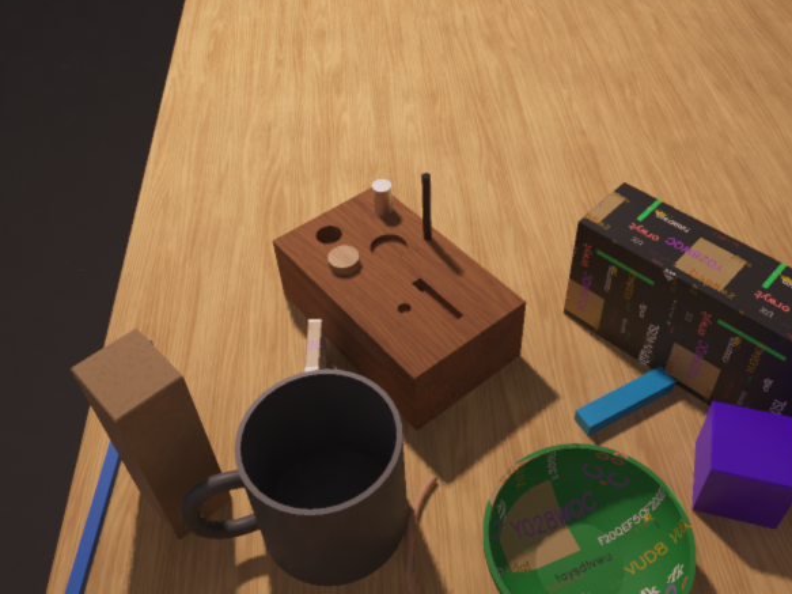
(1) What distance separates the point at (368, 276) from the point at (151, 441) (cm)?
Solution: 18.7 cm
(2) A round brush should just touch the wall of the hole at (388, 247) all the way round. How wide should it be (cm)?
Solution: 2.6 cm
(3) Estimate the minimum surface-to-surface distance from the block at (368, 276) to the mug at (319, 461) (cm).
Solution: 3.1 cm
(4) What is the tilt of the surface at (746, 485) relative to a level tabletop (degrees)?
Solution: 89 deg
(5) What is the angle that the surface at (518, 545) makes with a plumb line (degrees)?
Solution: 56 deg
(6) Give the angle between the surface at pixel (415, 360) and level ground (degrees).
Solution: 0 deg
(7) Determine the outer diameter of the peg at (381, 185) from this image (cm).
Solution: 1.4 cm
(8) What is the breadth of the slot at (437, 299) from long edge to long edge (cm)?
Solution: 0.8 cm
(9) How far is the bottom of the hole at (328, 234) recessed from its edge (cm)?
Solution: 1.1 cm
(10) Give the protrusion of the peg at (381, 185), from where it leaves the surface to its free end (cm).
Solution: 2.3 cm
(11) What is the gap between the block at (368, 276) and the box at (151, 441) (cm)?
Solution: 11.7 cm
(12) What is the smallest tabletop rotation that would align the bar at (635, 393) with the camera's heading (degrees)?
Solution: 65 deg
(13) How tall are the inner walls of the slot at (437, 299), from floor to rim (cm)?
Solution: 0.8 cm
